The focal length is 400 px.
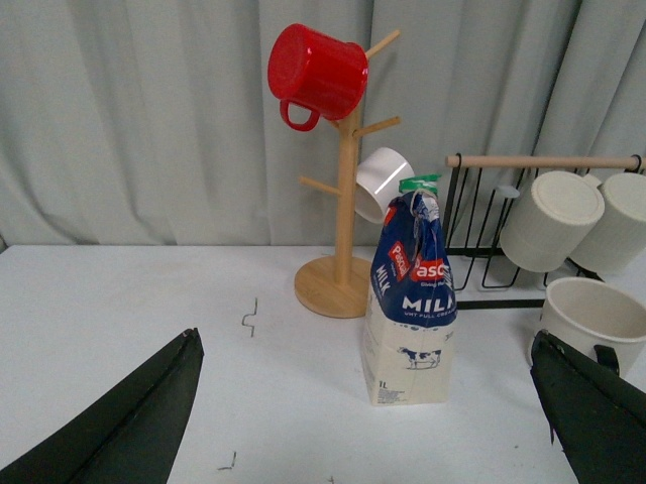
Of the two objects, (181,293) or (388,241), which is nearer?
(388,241)

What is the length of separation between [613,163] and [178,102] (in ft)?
1.736

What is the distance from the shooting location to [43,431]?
0.358 meters

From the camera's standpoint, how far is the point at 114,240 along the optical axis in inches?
24.14

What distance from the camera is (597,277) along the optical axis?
21.43 inches

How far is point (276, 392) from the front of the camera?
1.307 feet

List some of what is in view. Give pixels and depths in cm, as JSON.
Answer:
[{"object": "milk", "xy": [409, 303], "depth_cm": 31.6}]

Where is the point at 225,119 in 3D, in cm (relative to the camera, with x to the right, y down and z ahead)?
(-12.1, -16.0, 50.0)

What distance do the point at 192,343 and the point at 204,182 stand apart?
484 millimetres

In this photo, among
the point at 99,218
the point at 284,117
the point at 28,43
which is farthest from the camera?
the point at 99,218

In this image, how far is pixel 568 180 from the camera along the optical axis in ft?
1.437

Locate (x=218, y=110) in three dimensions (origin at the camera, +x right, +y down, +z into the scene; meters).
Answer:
(-0.128, -0.169, 0.493)

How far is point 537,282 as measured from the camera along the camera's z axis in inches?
21.52

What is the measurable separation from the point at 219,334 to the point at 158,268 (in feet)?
0.567

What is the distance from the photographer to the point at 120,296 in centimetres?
51.8

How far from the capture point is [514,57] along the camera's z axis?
46.4 centimetres

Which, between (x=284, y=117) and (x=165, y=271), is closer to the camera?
(x=284, y=117)

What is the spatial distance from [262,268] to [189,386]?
0.490 metres
